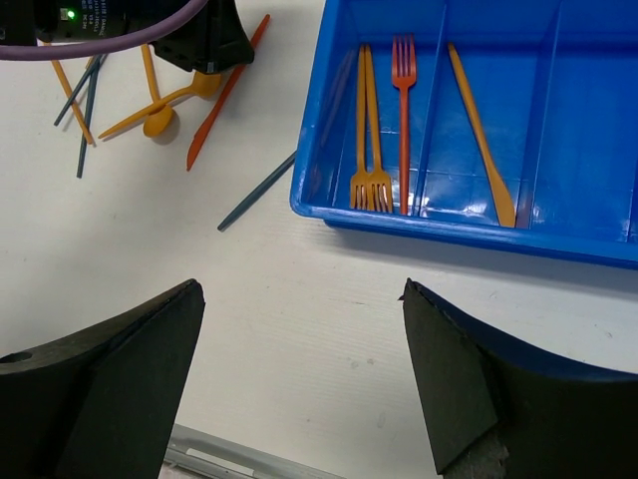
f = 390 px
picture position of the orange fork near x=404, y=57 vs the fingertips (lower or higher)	higher
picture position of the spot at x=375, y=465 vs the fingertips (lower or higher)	lower
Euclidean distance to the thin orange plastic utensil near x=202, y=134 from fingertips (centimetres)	33.4
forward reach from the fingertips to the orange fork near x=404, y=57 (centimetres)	28.4
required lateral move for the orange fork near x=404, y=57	right
